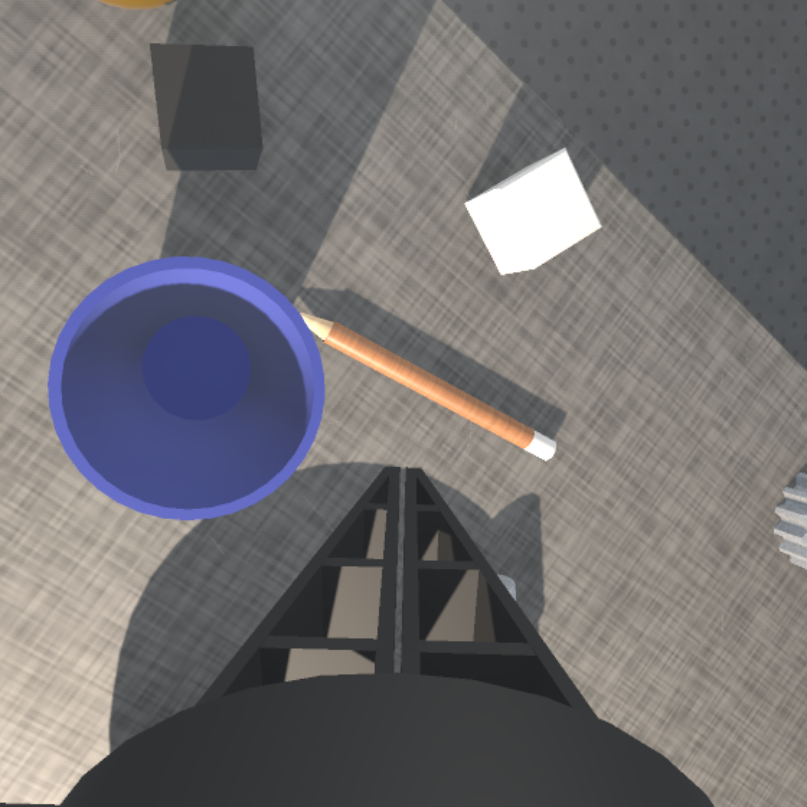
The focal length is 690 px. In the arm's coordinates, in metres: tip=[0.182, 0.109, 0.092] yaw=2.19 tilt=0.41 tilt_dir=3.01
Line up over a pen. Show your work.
Pen: pixel (430, 386)
Going straight down, the gripper lands at: (299, 404)
Gap right in the picture ≈ 0.055 m
Gap up in the picture ≈ 0.009 m
Picture right, in the arm's axes = (cos(yaw), sin(yaw)) = (cos(2.19), sin(2.19)) = (-0.580, 0.814)
Picture up, in the arm's axes = (-sin(yaw), cos(yaw)) = (-0.814, -0.580)
Move = gap right × picture right + gap up × picture up = 0.055 × (-0.580, 0.814) + 0.009 × (-0.814, -0.580) = (-0.039, 0.040) m
Target = tip + move = (0.182, 0.109) + (-0.039, 0.040) = (0.143, 0.149) m
Distance to move = √((-0.039)² + 0.040²) = 0.056 m
Lined up before the move (within 0.02 m)? 0.056 ≥ 0.02, so no
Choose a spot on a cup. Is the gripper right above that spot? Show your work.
Cup: pixel (186, 388)
Going straight down, the gripper lands at: (299, 404)
Gap right in the picture ≈ -0.046 m
Gap up in the picture ≈ 0.007 m
Picture right, in the arm's axes = (cos(yaw), sin(yaw)) = (cos(2.19), sin(2.19)) = (-0.580, 0.814)
Picture up, in the arm's axes = (-sin(yaw), cos(yaw)) = (-0.814, -0.580)
Move = gap right × picture right + gap up × picture up = -0.046 × (-0.580, 0.814) + 0.007 × (-0.814, -0.580) = (0.021, -0.042) m
Target = tip + move = (0.182, 0.109) + (0.021, -0.042) = (0.203, 0.067) m
Distance to move = √(0.021² + (-0.042)²) = 0.047 m
Lined up (within 0.02 m)? 0.047 ≥ 0.02, so no
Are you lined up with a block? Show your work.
Block: pixel (206, 107)
Going straight down, the gripper lands at: (299, 404)
Gap right in the picture ≈ -0.038 m
Gap up in the picture ≈ 0.108 m
Picture right, in the arm's axes = (cos(yaw), sin(yaw)) = (cos(2.19), sin(2.19)) = (-0.580, 0.814)
Picture up, in the arm's axes = (-sin(yaw), cos(yaw)) = (-0.814, -0.580)
Move = gap right × picture right + gap up × picture up = -0.038 × (-0.580, 0.814) + 0.108 × (-0.814, -0.580) = (-0.066, -0.094) m
Target = tip + move = (0.182, 0.109) + (-0.066, -0.094) = (0.116, 0.015) m
Distance to move = √((-0.066)² + (-0.094)²) = 0.115 m
Lined up (within 0.02 m)? 0.115 ≥ 0.02, so no
